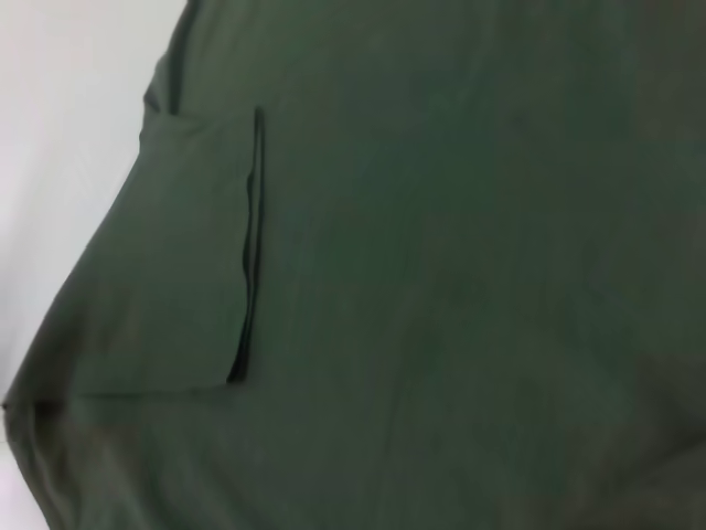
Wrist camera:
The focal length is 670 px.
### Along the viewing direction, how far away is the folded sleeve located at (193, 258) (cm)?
41.8 cm

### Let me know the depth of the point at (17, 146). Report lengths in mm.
590 mm

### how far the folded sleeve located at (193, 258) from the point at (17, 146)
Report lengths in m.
0.279 m

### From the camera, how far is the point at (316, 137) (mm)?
398 mm

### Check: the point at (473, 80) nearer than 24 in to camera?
yes

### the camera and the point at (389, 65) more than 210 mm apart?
yes

